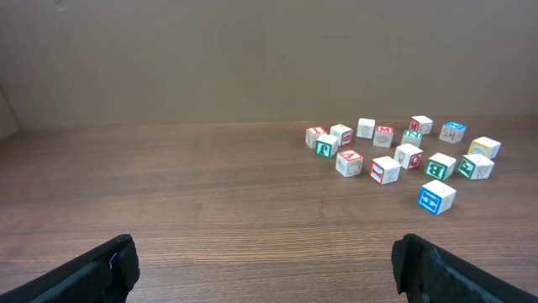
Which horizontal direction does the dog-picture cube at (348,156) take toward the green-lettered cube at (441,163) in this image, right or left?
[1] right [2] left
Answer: 1
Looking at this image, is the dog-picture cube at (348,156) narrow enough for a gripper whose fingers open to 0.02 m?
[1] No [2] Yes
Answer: 1
